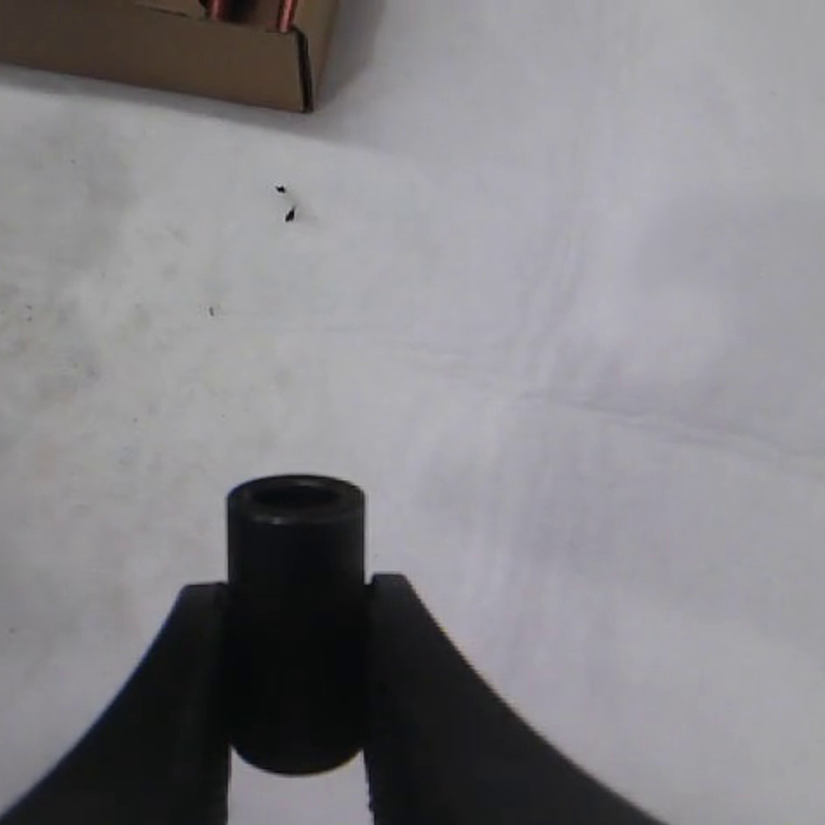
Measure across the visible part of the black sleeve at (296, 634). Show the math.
True size ≈ 3.6 cm
Endpoints: (296, 476), (296, 771)
Size in the image = 771 - 476 = 295 px
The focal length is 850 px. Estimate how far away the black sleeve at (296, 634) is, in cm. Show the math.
Distance = focal length * true size / size in the image = 850 * 3.6 / 295 = 10.4 cm
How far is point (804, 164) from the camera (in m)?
0.289
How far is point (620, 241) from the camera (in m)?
0.288
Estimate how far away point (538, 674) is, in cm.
26.7
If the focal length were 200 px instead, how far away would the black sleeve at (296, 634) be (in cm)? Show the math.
Distance = focal length * true size / size in the image = 200 * 3.6 / 295 = 2.4 cm
